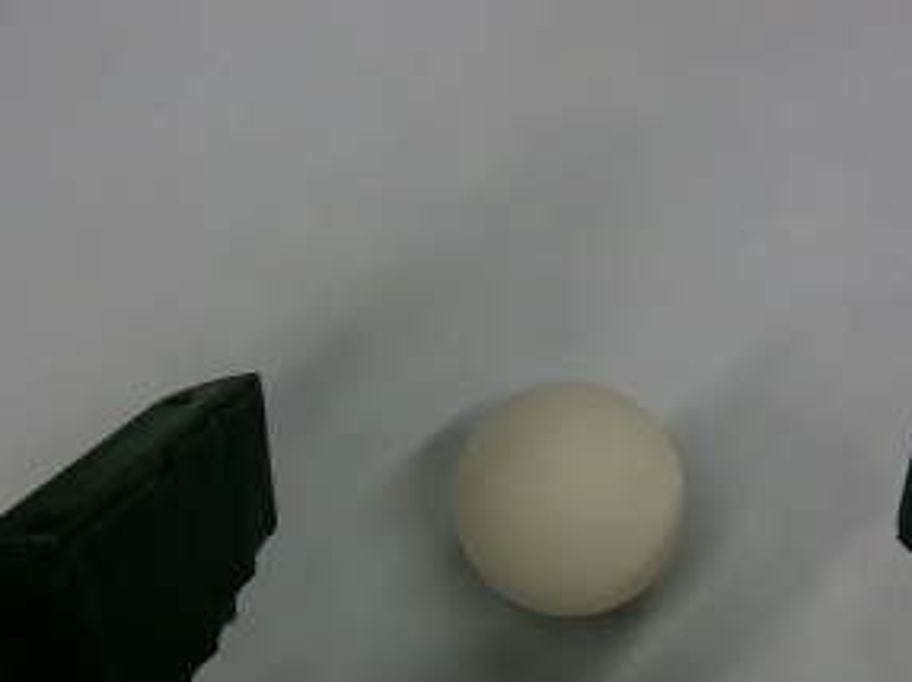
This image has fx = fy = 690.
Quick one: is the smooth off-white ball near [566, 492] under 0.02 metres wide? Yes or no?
no
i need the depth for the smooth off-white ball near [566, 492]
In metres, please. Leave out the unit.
0.105
